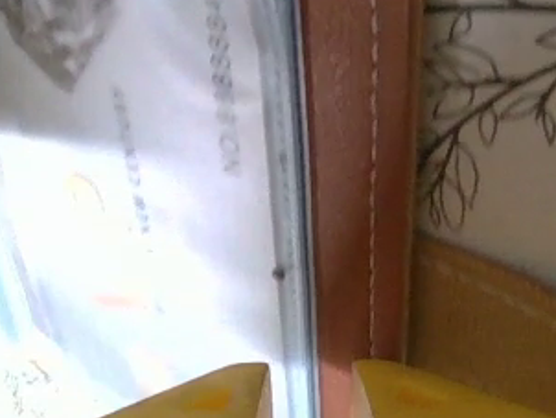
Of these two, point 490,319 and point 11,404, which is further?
point 11,404

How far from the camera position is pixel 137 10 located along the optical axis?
0.260 feet

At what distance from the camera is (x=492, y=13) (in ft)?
0.217

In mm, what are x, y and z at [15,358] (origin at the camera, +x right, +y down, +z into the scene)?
(-60, 34, 171)

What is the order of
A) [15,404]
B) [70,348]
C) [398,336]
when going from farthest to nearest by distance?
[15,404], [70,348], [398,336]

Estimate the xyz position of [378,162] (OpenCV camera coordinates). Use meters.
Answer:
(0.011, -0.005, 0.076)

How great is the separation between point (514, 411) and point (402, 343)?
0.017m

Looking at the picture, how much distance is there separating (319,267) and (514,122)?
0.029m

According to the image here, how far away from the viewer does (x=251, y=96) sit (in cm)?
7.7

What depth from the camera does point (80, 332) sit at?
12.8 cm

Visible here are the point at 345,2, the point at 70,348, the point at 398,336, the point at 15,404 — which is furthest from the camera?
the point at 15,404

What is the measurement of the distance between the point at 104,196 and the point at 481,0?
5.8 centimetres

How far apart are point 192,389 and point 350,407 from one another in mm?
25

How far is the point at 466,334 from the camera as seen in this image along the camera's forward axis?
0.086 m

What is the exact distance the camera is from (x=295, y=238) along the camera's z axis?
86 millimetres

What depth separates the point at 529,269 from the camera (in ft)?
0.264

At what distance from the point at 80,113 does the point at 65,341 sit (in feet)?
0.183

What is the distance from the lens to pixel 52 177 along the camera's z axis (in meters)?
0.105

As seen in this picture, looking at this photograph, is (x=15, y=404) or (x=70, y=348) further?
(x=15, y=404)

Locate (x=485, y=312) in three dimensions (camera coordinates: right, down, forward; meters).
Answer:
(0.024, 0.012, 0.084)

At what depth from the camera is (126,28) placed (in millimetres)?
81

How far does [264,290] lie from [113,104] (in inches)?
1.18
